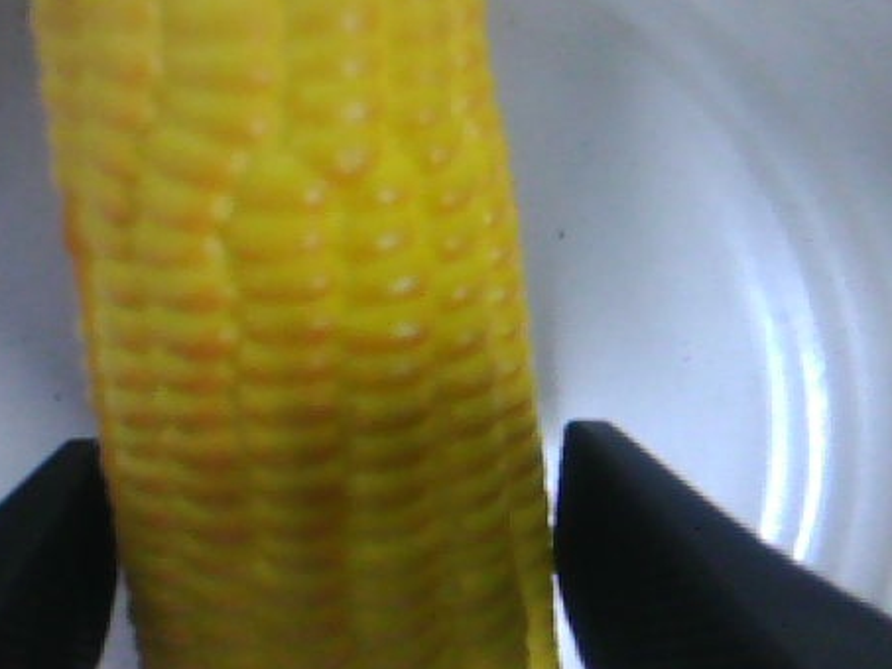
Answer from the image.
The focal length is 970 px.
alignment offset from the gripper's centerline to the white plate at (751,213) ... Right by 5.0 cm, up by 3.4 cm.
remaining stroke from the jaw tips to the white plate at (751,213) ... 0.9 cm.
